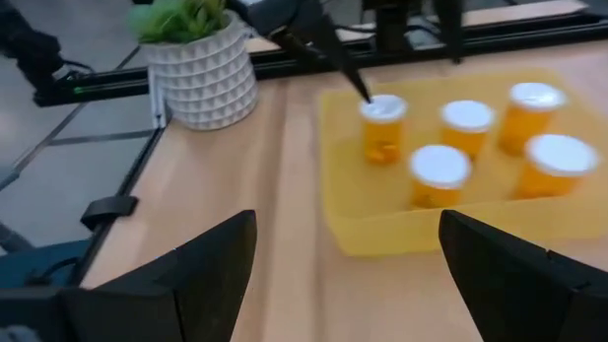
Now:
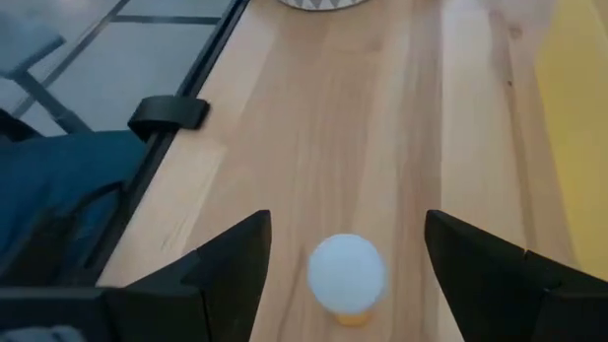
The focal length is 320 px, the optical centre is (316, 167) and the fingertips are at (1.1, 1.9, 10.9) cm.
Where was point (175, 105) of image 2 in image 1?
[115, 202]
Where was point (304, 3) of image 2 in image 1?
[200, 126]
